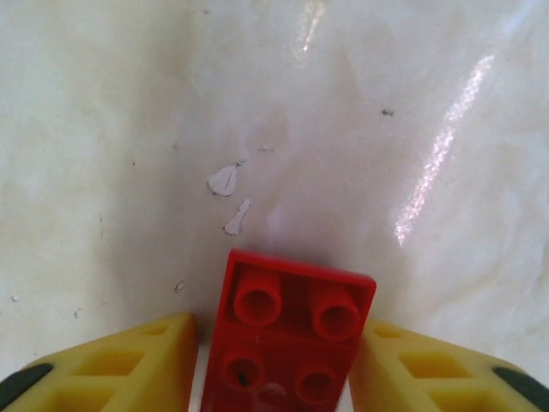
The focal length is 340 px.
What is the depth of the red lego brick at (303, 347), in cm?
7.7
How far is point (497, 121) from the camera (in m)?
0.08
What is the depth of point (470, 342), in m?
0.09
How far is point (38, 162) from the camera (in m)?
0.08
